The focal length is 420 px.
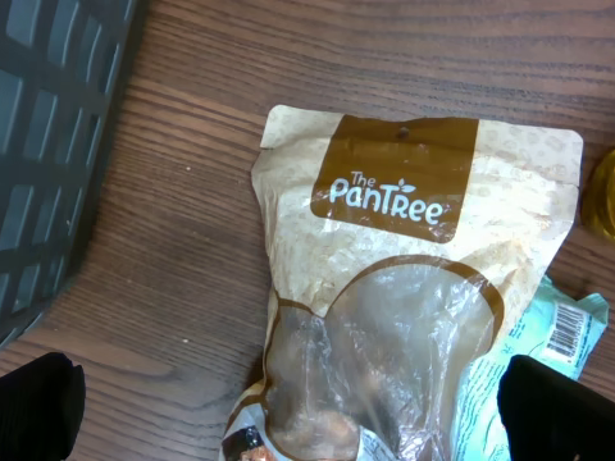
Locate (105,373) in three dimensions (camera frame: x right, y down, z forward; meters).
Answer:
(-0.128, 0.091, 0.255)

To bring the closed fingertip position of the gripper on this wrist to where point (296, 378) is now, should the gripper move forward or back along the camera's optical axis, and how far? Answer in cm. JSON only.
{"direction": "forward", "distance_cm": 11.0}

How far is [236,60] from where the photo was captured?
243mm

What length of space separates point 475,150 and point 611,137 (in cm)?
10.3

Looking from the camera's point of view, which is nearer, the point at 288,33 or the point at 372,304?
the point at 372,304

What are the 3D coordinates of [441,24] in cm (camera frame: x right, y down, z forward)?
(7.6, -11.7, 24.2)

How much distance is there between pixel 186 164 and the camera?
0.809ft

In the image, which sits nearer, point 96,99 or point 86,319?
point 96,99

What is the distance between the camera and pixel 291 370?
0.206 m

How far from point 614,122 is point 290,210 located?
0.625 feet

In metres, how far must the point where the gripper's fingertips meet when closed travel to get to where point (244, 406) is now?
0.153

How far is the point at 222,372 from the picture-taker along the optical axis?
25.4cm

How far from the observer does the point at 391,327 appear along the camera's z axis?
19.4 cm

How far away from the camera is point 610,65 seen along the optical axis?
24.3 cm

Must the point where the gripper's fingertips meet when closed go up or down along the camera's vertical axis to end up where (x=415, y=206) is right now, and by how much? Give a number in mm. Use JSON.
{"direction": "up", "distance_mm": 45}

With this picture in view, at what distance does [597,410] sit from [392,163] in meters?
0.150

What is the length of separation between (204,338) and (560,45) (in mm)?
267

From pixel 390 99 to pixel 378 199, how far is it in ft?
0.245

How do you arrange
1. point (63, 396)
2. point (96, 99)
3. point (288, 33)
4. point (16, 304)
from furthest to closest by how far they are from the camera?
point (288, 33) > point (96, 99) > point (16, 304) > point (63, 396)

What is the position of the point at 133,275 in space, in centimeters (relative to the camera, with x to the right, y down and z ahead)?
(-10.8, 2.8, 25.1)

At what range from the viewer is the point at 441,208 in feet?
0.645

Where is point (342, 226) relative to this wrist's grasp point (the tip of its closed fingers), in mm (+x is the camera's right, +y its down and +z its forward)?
(25, -36, 112)

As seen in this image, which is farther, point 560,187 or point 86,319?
point 86,319

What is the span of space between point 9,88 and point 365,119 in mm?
168

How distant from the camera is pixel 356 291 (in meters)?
0.199

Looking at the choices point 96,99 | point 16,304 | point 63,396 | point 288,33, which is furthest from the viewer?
point 288,33

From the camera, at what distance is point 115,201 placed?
0.248 metres
